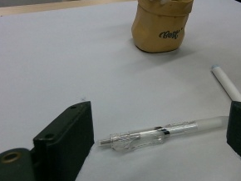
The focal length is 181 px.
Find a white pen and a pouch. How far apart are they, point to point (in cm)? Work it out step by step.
White pen: pixel (228, 84), depth ≈ 23.3 cm
Pouch: pixel (161, 23), depth ≈ 24.7 cm
Offset across the image ≈ 12.1 cm
Depth offset = 24.7 - 23.3 = 1.4 cm
Straight-line distance = sqrt(offset across the image^2 + depth offset^2) = sqrt(12.1^2 + 1.4^2) = 12.2 cm
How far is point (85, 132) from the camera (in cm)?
8.5
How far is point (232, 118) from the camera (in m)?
0.091
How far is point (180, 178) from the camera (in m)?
0.150
